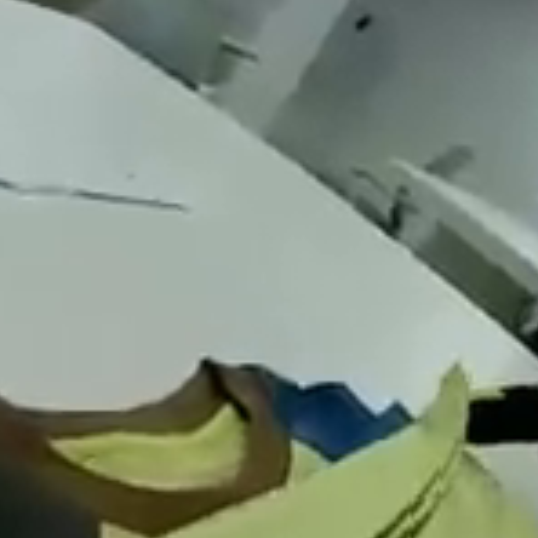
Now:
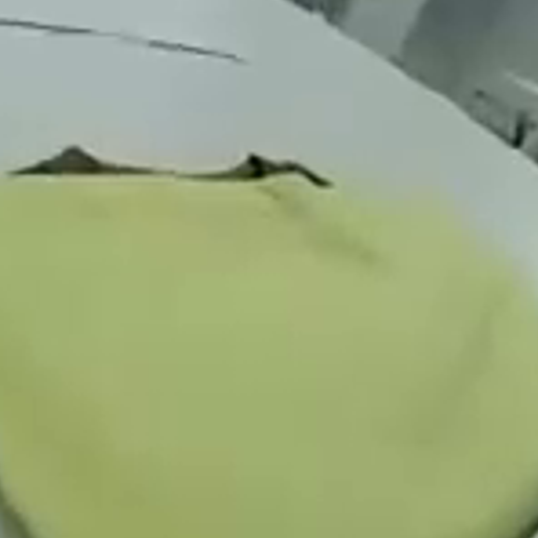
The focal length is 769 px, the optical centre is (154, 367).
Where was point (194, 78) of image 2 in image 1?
[143, 262]
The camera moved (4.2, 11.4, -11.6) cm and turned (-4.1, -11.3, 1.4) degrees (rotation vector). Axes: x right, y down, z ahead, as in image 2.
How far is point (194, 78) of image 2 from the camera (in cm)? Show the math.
In image 1: (143, 262)
Lens distortion: too large to triangulate
Depth by eye ≈ 49.9 cm
